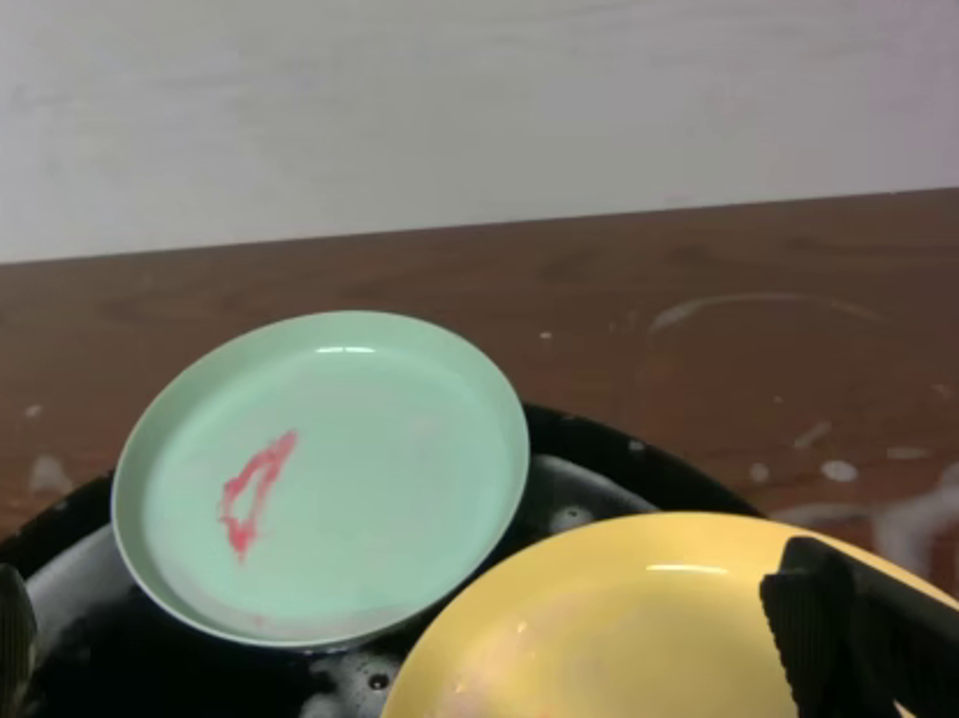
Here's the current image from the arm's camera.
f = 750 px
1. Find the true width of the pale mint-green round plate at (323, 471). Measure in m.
0.183 metres
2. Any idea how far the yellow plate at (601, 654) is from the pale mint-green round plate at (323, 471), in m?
0.146 metres
